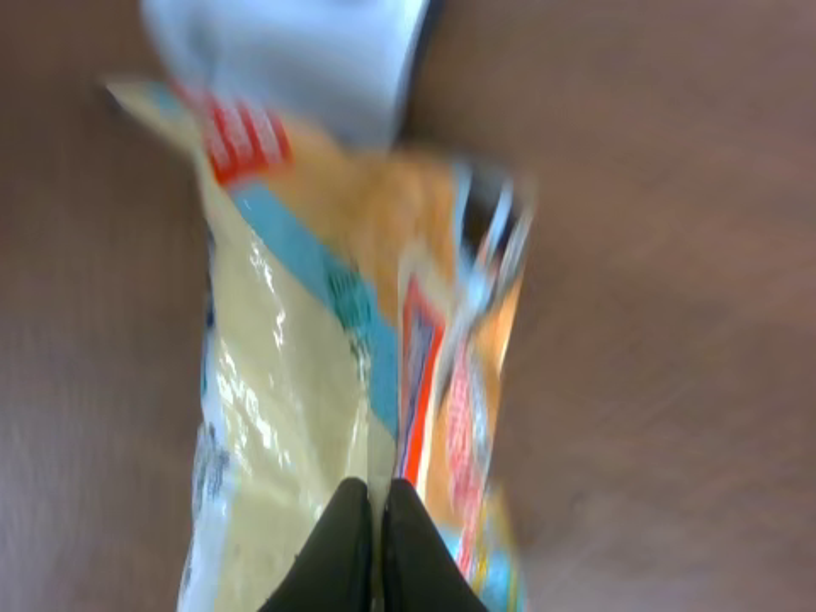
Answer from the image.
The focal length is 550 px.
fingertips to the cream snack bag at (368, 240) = 114 mm.
